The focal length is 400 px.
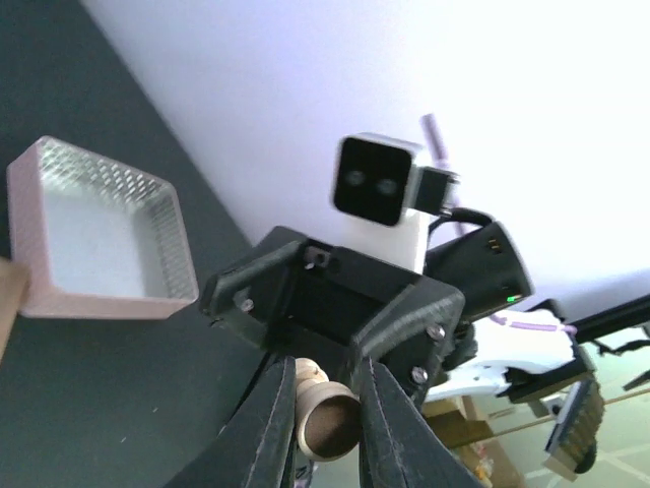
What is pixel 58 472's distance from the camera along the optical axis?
317 millimetres

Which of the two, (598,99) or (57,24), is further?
(598,99)

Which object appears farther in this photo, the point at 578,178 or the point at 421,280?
the point at 578,178

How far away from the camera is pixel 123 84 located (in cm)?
63.3

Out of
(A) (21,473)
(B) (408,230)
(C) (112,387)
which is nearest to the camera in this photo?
(B) (408,230)

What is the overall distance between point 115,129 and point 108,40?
0.20 metres

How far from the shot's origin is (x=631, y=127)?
61.0 centimetres

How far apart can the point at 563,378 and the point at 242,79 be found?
25.65 inches

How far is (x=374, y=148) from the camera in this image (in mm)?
198

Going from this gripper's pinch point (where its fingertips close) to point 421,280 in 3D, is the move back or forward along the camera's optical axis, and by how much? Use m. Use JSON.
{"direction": "forward", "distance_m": 0.091}

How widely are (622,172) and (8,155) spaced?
836 millimetres

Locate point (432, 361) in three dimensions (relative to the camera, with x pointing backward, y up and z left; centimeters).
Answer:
(-18.6, -5.4, -4.9)

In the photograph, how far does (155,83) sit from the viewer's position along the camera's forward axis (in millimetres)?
718

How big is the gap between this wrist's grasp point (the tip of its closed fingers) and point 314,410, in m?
0.01

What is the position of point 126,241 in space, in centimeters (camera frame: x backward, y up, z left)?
(-48.6, 0.6, 24.6)

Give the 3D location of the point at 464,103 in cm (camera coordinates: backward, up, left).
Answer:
(-64.1, 23.0, -22.2)

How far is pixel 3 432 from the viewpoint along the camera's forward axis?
299mm

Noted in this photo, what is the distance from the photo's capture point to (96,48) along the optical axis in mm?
618

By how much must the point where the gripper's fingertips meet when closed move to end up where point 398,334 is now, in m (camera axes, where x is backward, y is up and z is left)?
(-0.056, -0.001, -0.027)

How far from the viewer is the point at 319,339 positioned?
0.21 metres

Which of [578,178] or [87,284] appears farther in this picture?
[578,178]

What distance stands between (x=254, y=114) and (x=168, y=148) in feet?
0.53

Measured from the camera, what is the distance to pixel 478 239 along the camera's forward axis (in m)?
0.27

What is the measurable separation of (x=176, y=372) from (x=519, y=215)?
59.2 cm

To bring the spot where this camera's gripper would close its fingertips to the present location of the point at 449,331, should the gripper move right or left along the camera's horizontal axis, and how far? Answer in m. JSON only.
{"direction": "right", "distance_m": 0.057}

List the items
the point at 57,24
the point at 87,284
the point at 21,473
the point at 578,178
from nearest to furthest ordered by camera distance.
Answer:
the point at 21,473 → the point at 87,284 → the point at 57,24 → the point at 578,178

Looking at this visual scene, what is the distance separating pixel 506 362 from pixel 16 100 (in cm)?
61.2
